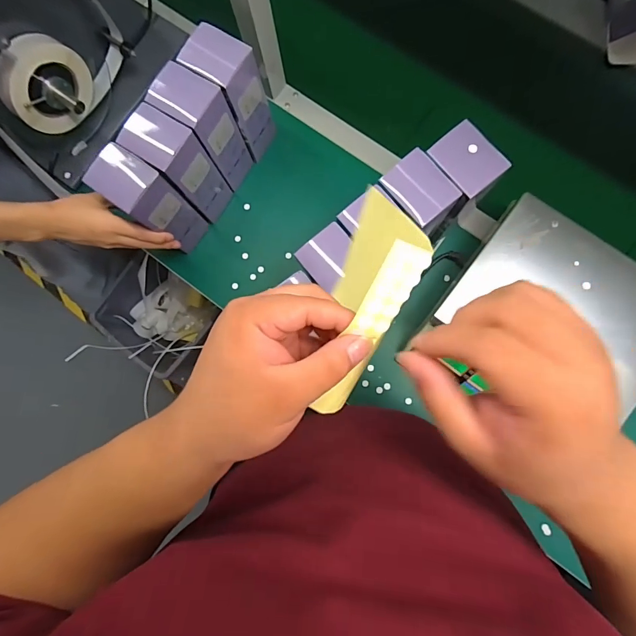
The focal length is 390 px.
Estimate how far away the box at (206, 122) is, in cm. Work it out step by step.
Edge pixels: (158, 73), (252, 166)
Real size ≈ 20.4 cm
Apparent size = √((252 − 158)² + (166 − 73)²) = 132 px
Depth = focal length × real size / apparent size = 390 × 20.4 / 132 = 60.3 cm
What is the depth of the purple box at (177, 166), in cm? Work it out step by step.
Edge pixels: (129, 117), (229, 201)
Real size ≈ 20.1 cm
Apparent size = √((229 − 129)² + (201 − 117)²) = 131 px
Depth = focal length × real size / apparent size = 390 × 20.1 / 131 = 59.8 cm
